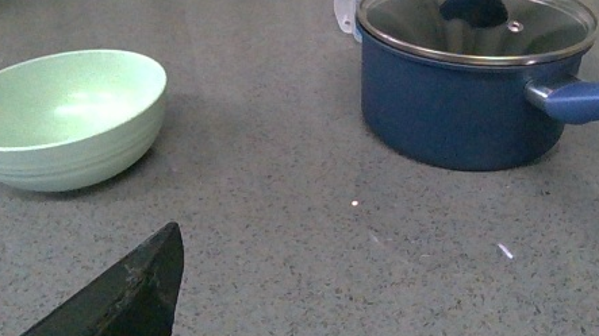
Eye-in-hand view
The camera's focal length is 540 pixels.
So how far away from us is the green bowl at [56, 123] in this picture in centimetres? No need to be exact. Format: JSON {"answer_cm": 40}
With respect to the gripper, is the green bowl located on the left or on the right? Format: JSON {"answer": "left"}
